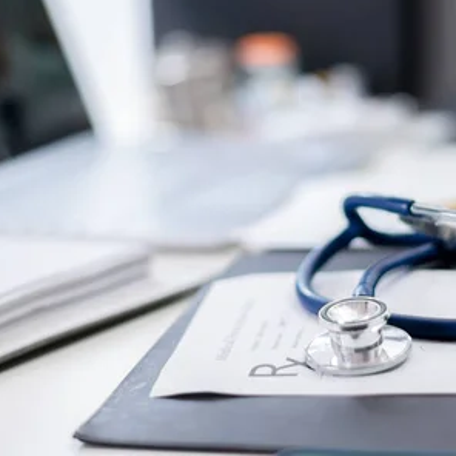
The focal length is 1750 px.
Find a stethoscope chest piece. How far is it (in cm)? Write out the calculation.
Pixel: (358, 339)
Endpoints: (307, 345), (409, 336)
Span in pixels = sqrt((409 - 307)^2 + (345 - 336)^2) = 102 px
True span: about 4.1 cm
Depth = focal length * true span / span in pixels = 1750 * 4.1 / 102 = 70.3 cm
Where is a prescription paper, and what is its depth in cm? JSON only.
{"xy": [281, 330], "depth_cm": 75.5}
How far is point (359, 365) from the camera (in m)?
0.705
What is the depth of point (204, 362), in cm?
72.7
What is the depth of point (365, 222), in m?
0.849
